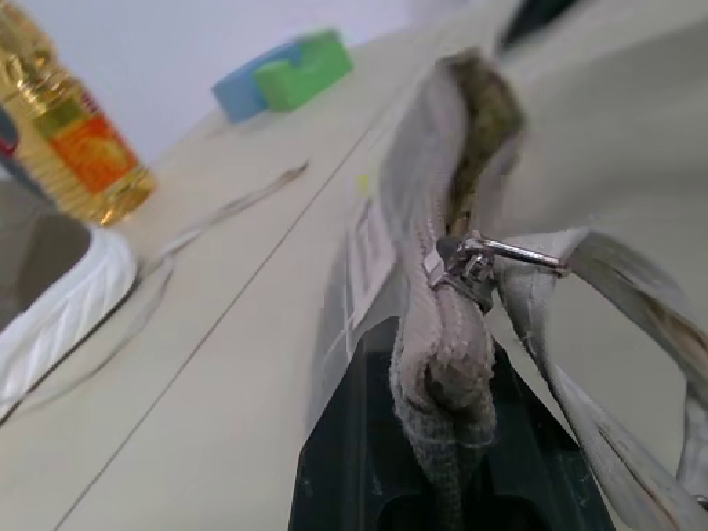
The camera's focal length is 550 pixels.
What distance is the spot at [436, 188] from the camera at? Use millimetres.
Approx. 102 millimetres
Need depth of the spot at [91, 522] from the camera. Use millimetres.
Approx. 214 millimetres
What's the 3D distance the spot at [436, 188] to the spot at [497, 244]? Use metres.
Approx. 0.036 metres
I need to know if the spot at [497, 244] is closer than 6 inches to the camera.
Yes
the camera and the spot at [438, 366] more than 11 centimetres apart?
No
